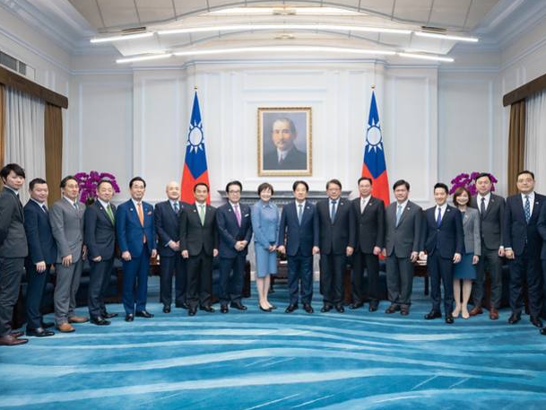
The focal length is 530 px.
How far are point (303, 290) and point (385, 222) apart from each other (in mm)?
1229

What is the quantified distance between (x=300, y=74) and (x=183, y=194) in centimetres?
282

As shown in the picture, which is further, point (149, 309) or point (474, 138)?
point (474, 138)

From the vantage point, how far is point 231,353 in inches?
173

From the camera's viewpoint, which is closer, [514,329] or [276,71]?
[514,329]

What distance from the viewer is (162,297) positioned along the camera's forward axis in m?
6.14

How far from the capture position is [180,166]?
9154 mm

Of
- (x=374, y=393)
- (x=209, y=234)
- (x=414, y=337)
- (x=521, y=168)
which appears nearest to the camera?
(x=374, y=393)

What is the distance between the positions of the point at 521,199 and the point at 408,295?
1593 millimetres

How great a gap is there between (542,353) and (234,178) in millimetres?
5621

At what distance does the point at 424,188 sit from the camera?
29.3ft

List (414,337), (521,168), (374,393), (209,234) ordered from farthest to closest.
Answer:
(521,168)
(209,234)
(414,337)
(374,393)

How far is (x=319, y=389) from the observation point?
3549 mm

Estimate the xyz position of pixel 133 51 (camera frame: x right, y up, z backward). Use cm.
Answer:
(-209, 229, -785)

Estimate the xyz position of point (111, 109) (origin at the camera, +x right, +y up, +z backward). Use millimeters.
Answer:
(-2851, 1682, -9336)

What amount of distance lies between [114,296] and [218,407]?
380cm

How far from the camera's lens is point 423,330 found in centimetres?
521

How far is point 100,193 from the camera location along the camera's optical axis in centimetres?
552

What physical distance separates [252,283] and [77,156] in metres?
3.87

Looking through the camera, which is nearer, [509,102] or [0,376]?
[0,376]

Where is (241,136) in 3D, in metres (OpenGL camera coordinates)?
(-0.53, 1.15, -8.90)

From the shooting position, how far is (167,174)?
30.1 ft

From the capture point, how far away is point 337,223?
235 inches
